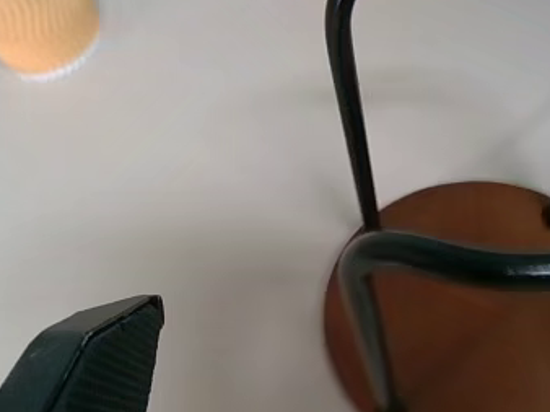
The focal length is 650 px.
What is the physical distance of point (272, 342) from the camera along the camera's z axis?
0.227m

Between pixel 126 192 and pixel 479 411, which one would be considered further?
pixel 126 192

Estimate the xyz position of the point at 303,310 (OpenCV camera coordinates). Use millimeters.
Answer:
(11, 38, 232)

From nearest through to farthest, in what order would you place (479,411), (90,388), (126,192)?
(90,388), (479,411), (126,192)

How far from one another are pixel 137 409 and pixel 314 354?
0.137m

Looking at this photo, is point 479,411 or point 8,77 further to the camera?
point 8,77

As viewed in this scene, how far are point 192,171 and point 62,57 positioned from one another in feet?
0.340

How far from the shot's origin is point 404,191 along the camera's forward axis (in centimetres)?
25.1

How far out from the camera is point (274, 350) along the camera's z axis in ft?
0.738

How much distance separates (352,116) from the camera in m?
0.174

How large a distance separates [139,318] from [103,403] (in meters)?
0.018

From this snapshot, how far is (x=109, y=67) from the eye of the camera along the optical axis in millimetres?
330

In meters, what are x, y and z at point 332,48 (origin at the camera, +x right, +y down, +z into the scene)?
(0.014, -0.037, 0.154)

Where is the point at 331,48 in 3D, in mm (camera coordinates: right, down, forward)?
(13, -37, 155)

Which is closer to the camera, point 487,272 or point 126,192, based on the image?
point 487,272

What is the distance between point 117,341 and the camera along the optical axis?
0.276 ft

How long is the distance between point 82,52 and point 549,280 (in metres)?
0.294

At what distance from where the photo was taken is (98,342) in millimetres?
78

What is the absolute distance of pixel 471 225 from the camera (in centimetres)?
23.2

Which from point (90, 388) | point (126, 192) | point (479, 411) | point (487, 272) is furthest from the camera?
point (126, 192)

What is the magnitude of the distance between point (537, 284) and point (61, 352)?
67 mm

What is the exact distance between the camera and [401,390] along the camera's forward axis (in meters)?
0.205

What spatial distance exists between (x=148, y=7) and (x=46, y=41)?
58 millimetres
